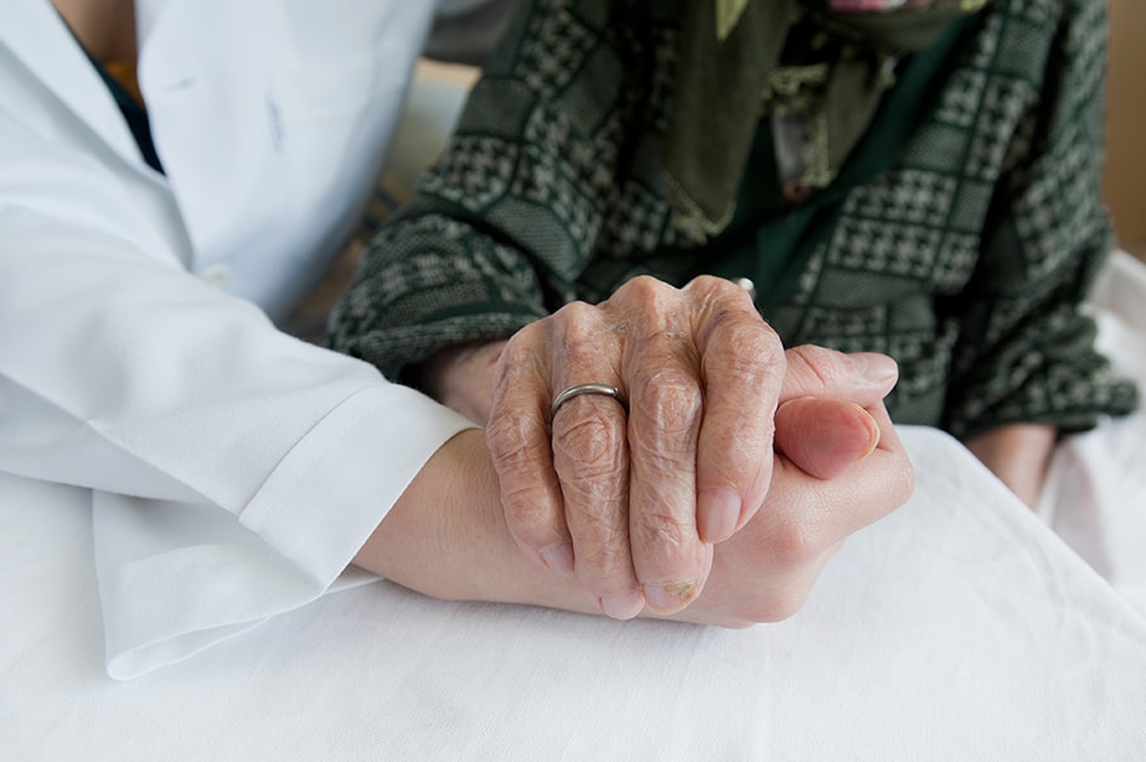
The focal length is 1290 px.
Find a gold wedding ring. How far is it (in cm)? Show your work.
Position in the image: (586, 391)
Endpoints: (553, 399), (620, 390)
Size in pixels = √((620 − 553)² + (399 − 390)²) = 68 px
Physical size ≈ 2.0 cm
Distance from the camera = focal length × physical size / size in pixels = 1290 × 2.0 / 68 = 37.9 cm
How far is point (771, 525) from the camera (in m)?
0.39
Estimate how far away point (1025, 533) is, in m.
0.45
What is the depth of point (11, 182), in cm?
45.4
